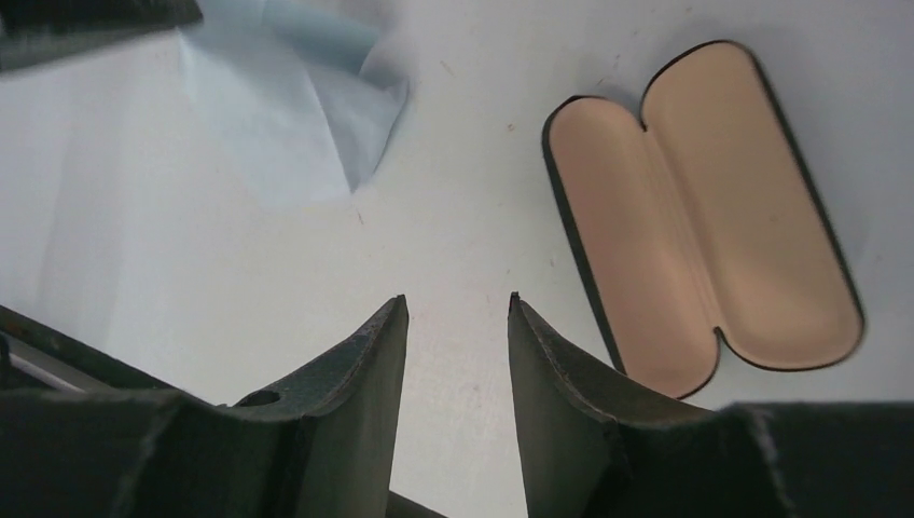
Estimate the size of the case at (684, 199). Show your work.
True size ~ 14.5 cm
Edge pixels: (644, 94), (747, 361)
Size in pixels = sqrt((747 - 644)**2 + (361 - 94)**2) = 286 px
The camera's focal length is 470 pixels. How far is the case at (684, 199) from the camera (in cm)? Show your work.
Depth = focal length * true size / size in pixels = 470 * 14.5 / 286 = 23.8 cm
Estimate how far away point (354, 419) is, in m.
0.074
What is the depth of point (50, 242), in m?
0.413
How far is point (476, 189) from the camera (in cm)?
29.0
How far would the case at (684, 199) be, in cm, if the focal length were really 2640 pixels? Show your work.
Depth = focal length * true size / size in pixels = 2640 * 14.5 / 286 = 133.8 cm
